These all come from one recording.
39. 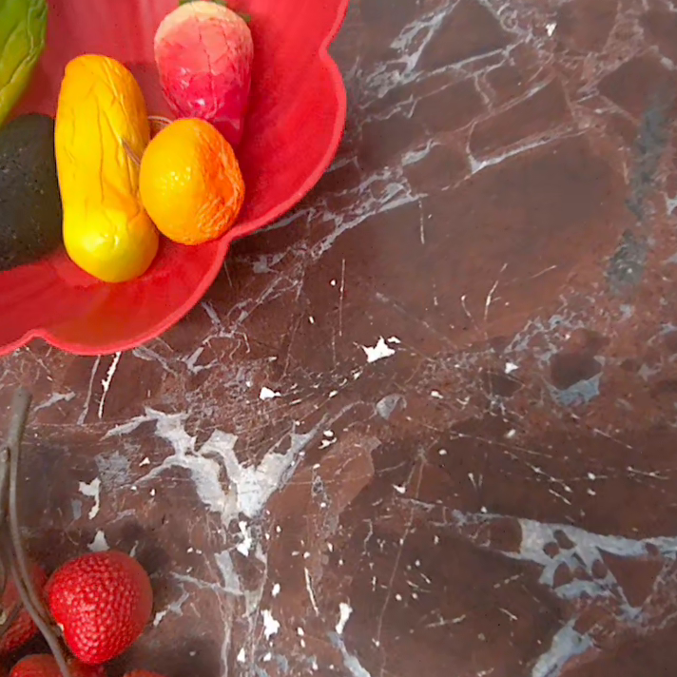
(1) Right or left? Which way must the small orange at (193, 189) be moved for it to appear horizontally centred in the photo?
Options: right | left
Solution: right
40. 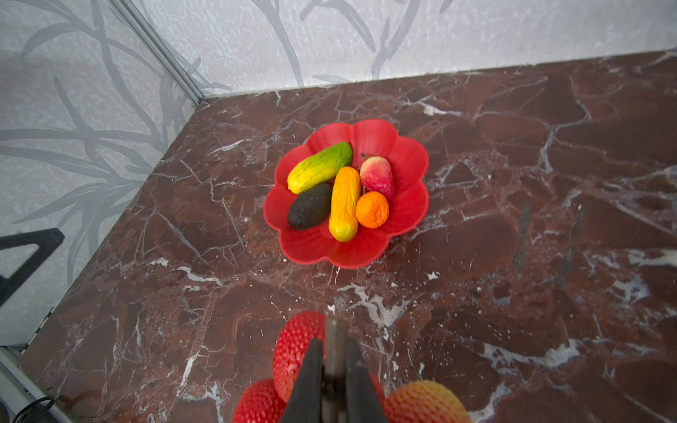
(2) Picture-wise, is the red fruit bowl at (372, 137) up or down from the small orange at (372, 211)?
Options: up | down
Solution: up
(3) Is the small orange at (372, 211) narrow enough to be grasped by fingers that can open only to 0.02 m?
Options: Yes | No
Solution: No
